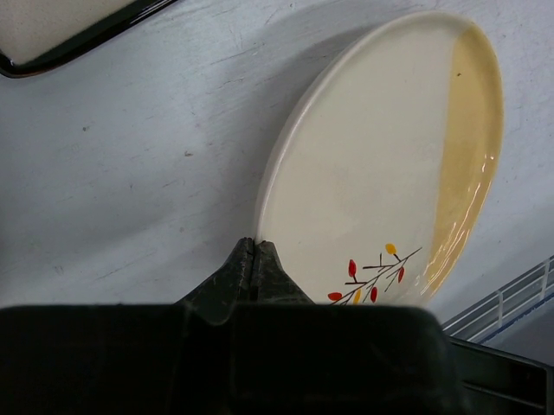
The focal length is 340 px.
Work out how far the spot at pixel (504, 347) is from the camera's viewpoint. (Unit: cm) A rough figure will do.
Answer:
41 cm.
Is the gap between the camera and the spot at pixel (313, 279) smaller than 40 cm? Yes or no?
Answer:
Yes.
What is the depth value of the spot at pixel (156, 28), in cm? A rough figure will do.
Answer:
15 cm.
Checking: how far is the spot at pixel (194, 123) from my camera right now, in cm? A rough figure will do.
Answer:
17 cm.
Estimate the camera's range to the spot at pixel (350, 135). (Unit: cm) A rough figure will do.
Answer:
19 cm.
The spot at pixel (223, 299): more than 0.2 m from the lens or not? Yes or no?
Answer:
No.
